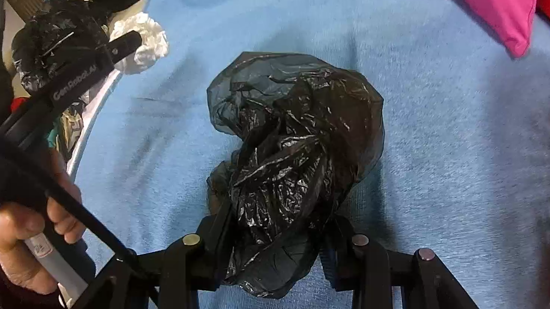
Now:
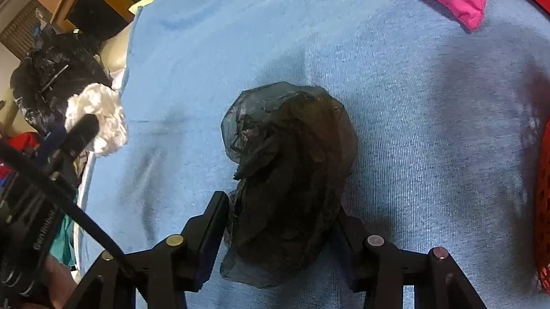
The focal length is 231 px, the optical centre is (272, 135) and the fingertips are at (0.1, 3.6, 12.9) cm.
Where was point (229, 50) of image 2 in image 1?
[258, 34]
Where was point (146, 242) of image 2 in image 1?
[140, 238]
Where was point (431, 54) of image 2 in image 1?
[481, 73]
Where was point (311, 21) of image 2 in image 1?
[357, 16]
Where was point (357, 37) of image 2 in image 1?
[412, 42]
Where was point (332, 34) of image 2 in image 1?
[384, 34]
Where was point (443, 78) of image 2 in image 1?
[494, 101]
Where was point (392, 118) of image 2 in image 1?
[449, 134]
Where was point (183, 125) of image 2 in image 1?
[195, 109]
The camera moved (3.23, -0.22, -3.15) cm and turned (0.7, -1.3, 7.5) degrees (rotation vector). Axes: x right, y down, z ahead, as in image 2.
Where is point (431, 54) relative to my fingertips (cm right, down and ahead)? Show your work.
Same point in image 1: (481, 73)
Lens distortion: too large to triangulate
Estimated depth ≈ 15.0 cm
Right of the camera ≈ 13.2 cm
Down from the camera ≈ -6.8 cm
From the fingertips = (right, down, depth) - fingertips = (13.2, -6.8, 15.0) - (0.1, 3.6, 12.9) = (13.1, -10.4, 2.1) cm
Between the fingers? no
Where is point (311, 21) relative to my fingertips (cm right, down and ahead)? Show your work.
Same point in image 1: (357, 16)
Lens distortion: too large to triangulate
Estimated depth ≈ 23.3 cm
Right of the camera ≈ 4.3 cm
Down from the camera ≈ -12.8 cm
From the fingertips = (right, down, depth) - fingertips = (4.3, -12.8, 23.3) - (0.1, 3.6, 12.9) = (4.2, -16.4, 10.4) cm
Between the fingers? no
